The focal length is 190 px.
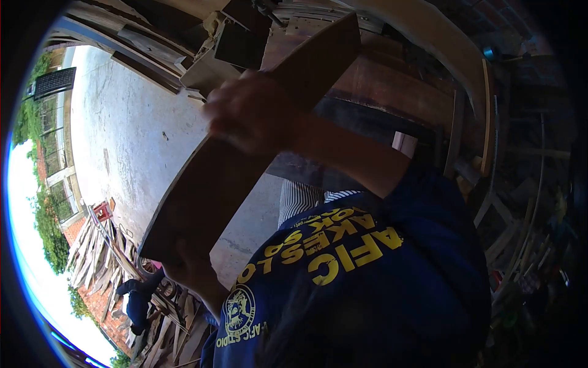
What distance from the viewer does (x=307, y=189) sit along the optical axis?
69.7 centimetres

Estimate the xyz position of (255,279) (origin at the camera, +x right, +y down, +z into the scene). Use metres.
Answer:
(-0.057, 0.132, 0.235)

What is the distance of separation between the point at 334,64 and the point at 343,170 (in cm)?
22.7

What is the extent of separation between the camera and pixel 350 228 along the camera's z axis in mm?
247

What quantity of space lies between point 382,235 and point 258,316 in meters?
0.19

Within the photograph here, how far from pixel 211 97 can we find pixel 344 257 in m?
0.24

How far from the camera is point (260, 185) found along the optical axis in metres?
1.51

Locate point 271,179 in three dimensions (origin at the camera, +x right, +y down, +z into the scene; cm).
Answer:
(-18.7, -4.3, 146.3)

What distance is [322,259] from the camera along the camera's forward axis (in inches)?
8.74

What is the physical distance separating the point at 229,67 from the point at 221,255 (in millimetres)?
1959

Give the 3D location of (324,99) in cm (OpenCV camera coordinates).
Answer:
(7.8, -23.4, 47.7)

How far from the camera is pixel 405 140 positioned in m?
0.43

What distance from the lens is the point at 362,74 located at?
1.356 ft

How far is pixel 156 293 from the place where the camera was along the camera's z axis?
165.7cm

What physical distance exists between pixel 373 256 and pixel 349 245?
3.5 centimetres

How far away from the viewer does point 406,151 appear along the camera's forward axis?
436mm

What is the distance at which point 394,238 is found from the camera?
0.670ft
